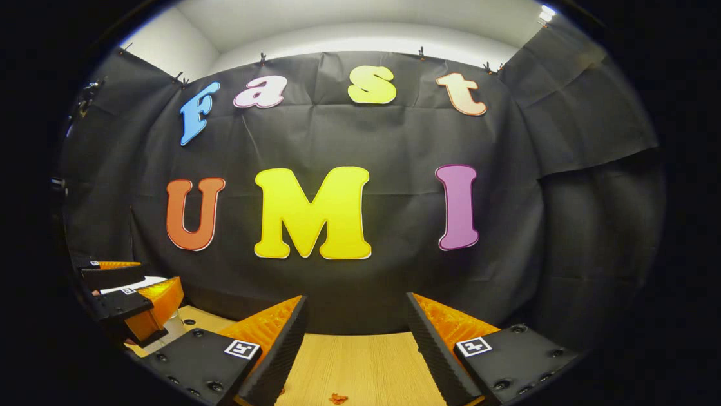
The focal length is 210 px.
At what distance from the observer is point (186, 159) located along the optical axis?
24.36 inches

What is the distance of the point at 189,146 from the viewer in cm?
62.8

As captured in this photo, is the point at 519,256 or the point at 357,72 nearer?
the point at 519,256

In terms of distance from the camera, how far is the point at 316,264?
22.90 inches

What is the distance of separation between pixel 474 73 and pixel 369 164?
0.832 metres

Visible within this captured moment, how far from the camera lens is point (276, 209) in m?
0.601

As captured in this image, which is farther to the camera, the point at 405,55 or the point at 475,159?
the point at 405,55

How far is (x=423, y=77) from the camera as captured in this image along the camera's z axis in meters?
0.726

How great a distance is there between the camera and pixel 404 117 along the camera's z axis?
689 millimetres

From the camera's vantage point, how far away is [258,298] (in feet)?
1.836

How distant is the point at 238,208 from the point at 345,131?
1.536 feet

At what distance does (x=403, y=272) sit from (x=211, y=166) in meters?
0.811

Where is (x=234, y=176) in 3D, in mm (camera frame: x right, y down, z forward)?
(-440, -106, 613)

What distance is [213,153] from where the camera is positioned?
63.1cm

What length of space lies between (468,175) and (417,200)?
0.217 meters

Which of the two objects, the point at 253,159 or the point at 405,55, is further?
the point at 405,55

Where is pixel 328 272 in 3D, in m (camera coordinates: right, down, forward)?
(-0.097, 0.236, 0.579)

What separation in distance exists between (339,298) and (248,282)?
313mm

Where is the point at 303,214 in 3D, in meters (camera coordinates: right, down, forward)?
(-0.174, 0.040, 0.602)

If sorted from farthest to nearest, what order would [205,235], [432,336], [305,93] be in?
[305,93], [205,235], [432,336]

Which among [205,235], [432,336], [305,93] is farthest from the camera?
[305,93]

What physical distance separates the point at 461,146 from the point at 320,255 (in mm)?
639

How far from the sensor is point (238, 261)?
566mm
